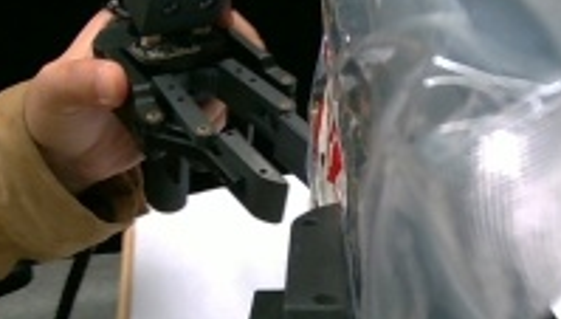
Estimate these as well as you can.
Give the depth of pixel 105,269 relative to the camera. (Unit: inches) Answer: 66.9 in.
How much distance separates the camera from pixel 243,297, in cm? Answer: 45.9 cm.
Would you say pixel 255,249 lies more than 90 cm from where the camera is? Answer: No.
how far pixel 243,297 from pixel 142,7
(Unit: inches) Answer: 9.7 in.
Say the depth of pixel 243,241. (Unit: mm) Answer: 526 mm.
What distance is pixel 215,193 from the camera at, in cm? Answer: 60.8 cm.
